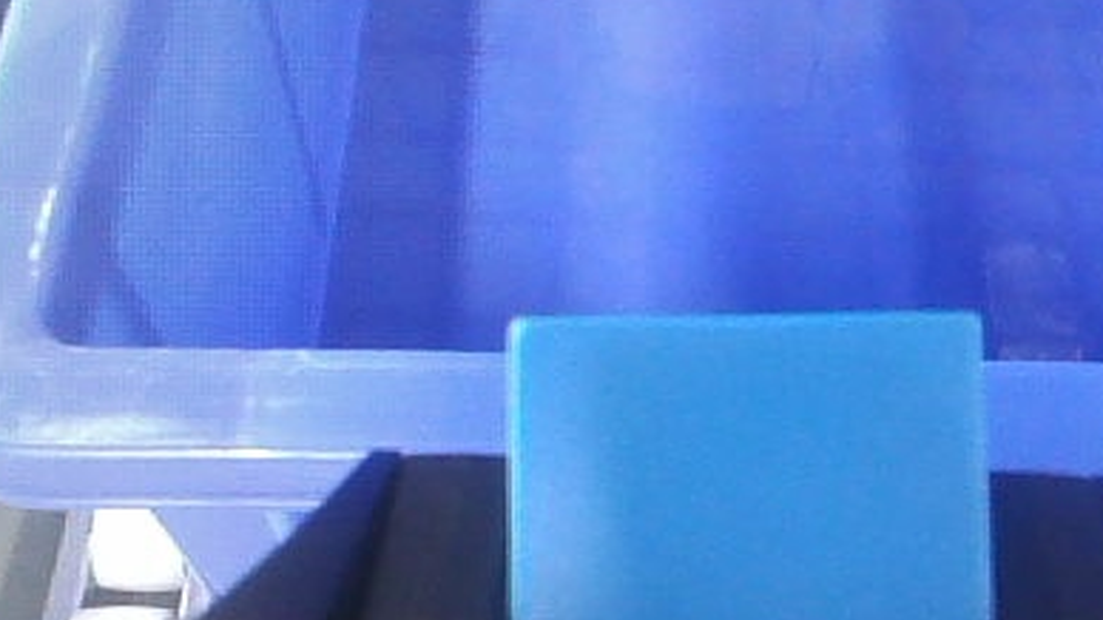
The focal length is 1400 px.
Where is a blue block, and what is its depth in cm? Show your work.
Location: (751, 499)
Edges: (511, 565), (989, 557)
Size in the image = √((989 - 511)² + (565 - 557)²) = 478 px
True size ≈ 3.4 cm
Depth = focal length × true size / size in the image = 1400 × 3.4 / 478 = 10.0 cm
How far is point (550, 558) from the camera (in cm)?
9.8
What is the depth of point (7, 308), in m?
0.194
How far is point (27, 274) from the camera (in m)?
0.197
